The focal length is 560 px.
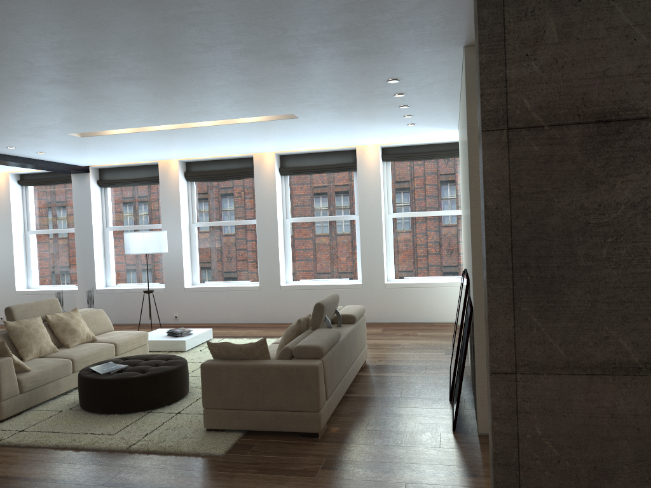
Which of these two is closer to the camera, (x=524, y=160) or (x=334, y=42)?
(x=524, y=160)

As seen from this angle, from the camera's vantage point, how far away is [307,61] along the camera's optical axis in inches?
178

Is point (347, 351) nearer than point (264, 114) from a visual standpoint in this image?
Yes

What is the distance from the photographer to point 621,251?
7.31 ft

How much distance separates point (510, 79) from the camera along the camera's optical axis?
2.30 metres

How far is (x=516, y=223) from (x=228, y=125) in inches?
211

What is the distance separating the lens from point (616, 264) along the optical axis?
2.24 metres

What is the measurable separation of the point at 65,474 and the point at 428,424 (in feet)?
9.09

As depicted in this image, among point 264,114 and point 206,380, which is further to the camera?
point 264,114

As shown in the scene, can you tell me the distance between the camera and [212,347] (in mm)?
4705

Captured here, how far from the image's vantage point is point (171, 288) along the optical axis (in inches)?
409

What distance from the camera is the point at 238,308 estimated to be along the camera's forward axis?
10.1 meters

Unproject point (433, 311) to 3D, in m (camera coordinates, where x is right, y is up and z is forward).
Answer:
(1.80, -1.12, 9.36)

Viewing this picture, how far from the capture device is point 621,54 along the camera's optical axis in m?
2.20

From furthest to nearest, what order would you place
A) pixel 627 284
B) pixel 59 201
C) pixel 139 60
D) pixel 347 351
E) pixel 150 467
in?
pixel 59 201
pixel 347 351
pixel 139 60
pixel 150 467
pixel 627 284

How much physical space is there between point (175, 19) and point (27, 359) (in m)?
4.18

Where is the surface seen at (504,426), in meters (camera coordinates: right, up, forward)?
(0.75, -0.76, 2.35)

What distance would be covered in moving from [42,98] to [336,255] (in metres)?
5.72

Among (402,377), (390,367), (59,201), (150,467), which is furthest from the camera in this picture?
(59,201)

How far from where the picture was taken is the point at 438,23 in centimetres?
379

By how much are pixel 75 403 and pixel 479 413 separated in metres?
3.89

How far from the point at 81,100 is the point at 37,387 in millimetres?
2848

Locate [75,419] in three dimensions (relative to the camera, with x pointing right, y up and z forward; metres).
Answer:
(-2.28, -1.59, 5.13)
